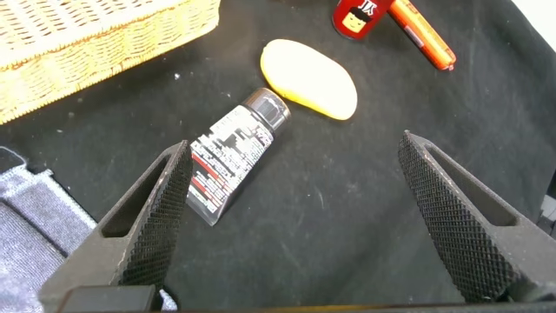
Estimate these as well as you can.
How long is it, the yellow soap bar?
11.6 centimetres.

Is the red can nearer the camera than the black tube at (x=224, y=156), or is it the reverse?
The black tube.

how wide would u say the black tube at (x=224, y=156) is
5.4 centimetres.

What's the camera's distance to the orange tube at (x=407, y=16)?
42.1 centimetres.

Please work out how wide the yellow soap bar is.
6.2 centimetres.

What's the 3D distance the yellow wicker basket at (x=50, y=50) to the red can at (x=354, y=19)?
33.3 centimetres.

